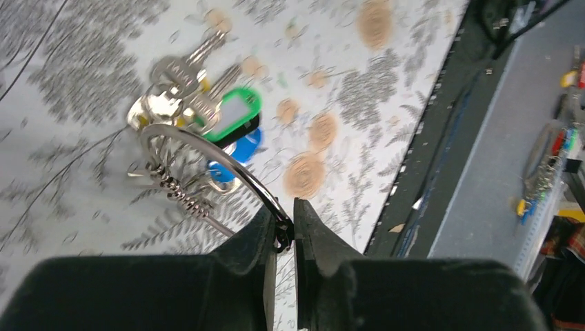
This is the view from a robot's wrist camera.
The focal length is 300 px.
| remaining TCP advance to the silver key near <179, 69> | 8.0 cm. |
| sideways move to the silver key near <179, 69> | 6.8 cm left. |
